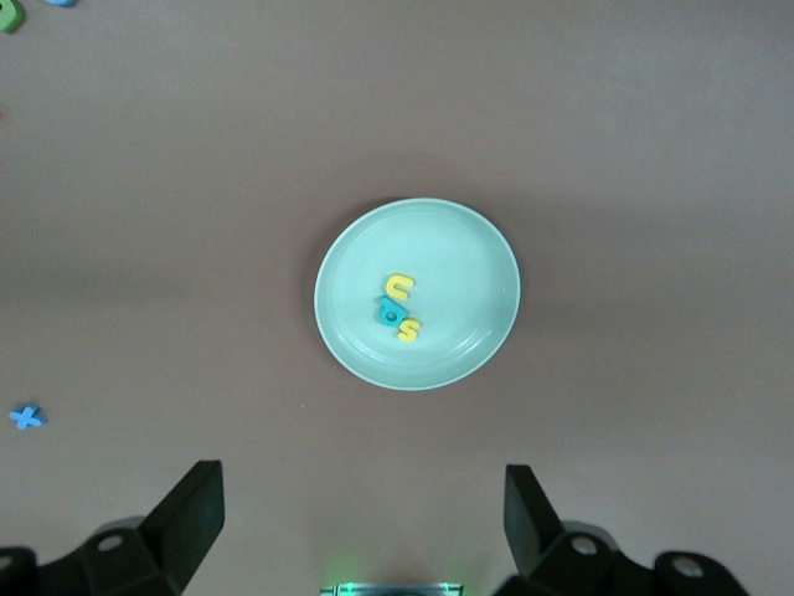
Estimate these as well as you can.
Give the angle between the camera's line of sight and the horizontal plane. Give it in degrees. 67
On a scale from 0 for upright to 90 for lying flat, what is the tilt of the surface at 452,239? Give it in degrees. 87
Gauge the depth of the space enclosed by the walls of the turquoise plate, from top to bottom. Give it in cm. 1.9
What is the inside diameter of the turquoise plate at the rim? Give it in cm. 19.0
